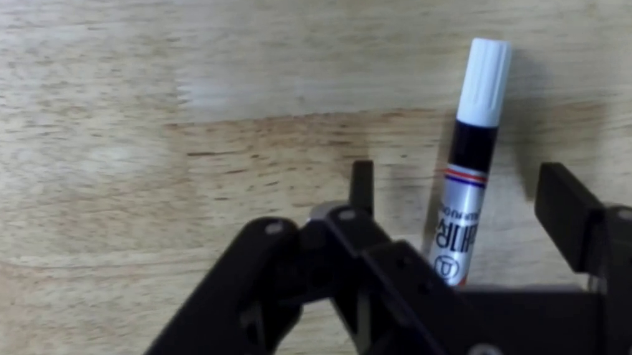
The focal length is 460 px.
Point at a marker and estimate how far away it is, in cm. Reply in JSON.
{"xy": [477, 109], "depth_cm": 15.2}
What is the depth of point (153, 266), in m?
0.19
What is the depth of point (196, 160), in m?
0.17
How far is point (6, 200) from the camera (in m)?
0.18
